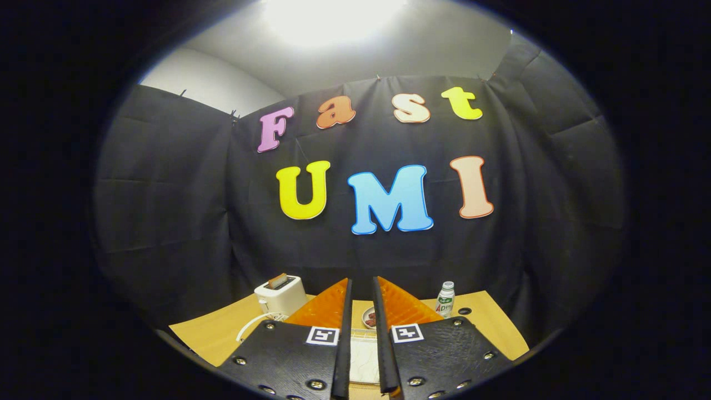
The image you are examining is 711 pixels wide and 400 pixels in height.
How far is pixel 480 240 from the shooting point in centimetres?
64.9

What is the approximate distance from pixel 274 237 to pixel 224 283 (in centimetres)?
55.3

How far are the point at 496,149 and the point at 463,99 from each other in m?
0.365

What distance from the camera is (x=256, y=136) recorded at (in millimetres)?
960

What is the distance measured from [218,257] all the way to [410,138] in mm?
1316

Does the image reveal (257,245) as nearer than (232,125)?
Yes

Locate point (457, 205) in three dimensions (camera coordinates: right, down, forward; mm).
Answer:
(402, -10, 684)

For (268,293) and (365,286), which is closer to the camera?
(268,293)

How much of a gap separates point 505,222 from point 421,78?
0.987 m

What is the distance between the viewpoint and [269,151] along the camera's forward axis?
0.927 meters

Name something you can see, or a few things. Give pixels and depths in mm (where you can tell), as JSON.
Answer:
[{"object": "small plate", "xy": [366, 318], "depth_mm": 556}, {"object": "tabletop", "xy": [222, 333]}, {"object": "white toaster", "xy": [280, 294], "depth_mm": 552}, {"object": "small white bottle", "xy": [445, 299], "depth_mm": 437}]

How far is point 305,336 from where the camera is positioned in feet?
0.191

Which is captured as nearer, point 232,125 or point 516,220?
point 516,220

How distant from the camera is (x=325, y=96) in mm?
881

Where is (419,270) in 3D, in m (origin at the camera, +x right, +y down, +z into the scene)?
(0.247, 0.306, 0.703)

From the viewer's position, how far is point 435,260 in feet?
2.268

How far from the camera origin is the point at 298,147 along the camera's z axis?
880 mm

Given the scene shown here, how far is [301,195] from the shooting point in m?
0.851
